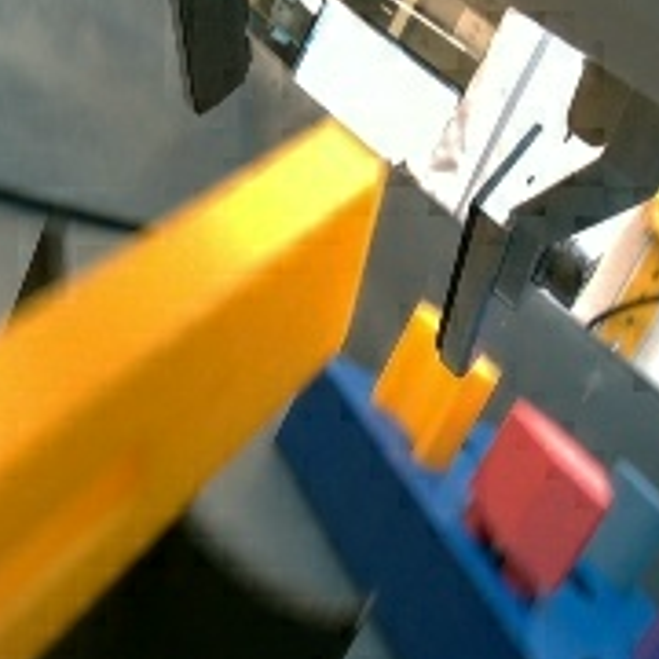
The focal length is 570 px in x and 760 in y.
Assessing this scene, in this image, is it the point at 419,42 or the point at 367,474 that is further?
the point at 419,42

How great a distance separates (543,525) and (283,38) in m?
3.69

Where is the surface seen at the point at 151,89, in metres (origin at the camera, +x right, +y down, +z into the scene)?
(-0.154, -0.156, 0.481)

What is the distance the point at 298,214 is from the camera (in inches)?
5.01

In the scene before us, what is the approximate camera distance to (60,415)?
0.294 ft

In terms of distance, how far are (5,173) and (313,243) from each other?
11.28 inches

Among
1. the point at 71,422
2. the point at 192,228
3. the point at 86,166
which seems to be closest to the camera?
the point at 71,422

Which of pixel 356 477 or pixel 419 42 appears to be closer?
pixel 356 477

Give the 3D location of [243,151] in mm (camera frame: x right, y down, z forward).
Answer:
(-95, -146, 618)

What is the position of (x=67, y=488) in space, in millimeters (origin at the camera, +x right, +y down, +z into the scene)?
(-46, 21, 98)

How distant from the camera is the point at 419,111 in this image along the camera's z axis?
2.23 meters

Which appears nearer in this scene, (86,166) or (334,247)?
(334,247)

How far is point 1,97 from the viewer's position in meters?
0.34

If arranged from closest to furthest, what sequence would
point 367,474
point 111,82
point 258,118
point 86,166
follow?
1. point 367,474
2. point 86,166
3. point 111,82
4. point 258,118

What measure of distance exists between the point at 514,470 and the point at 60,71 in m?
0.35

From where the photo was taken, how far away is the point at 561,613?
0.930ft

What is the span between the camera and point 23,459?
8.6 cm

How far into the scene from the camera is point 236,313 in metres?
0.12

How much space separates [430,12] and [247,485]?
3.48m

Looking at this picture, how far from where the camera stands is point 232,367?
12.6 centimetres

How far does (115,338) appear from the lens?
99mm

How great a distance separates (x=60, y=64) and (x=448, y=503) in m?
0.34

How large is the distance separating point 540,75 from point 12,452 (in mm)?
668
